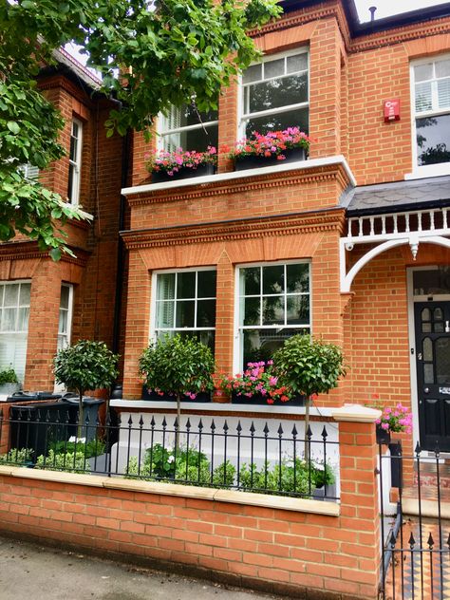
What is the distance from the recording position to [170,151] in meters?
8.05

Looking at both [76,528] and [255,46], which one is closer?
[76,528]

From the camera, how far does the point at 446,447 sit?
6.70m

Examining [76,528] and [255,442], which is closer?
[76,528]

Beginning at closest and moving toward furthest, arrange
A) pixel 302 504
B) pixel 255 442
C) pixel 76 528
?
pixel 302 504 < pixel 76 528 < pixel 255 442

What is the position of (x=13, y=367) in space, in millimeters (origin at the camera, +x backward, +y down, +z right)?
(-8633, 1234, -3841)

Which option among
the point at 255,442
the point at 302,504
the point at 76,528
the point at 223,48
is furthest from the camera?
the point at 255,442

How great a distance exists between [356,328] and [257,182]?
2.60 meters

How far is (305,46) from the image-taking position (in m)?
7.25

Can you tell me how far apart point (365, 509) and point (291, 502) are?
566 millimetres

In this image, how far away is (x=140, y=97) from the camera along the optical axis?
5.35 metres

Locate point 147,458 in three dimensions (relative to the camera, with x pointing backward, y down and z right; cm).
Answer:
(-505, 168, -82)

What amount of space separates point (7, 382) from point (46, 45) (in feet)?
18.1

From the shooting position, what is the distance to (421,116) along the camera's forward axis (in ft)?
23.7

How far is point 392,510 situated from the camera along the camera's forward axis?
207 inches

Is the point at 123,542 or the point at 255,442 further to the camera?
the point at 255,442

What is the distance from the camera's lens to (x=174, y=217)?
7.47m

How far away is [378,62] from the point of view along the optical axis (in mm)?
7551

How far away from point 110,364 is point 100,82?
6.88 m

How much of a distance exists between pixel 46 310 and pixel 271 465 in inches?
189

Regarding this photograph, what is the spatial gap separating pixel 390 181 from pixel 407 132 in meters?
0.79

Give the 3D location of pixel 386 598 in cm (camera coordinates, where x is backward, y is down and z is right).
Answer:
(-362, 227, 123)

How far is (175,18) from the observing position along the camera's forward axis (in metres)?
5.10
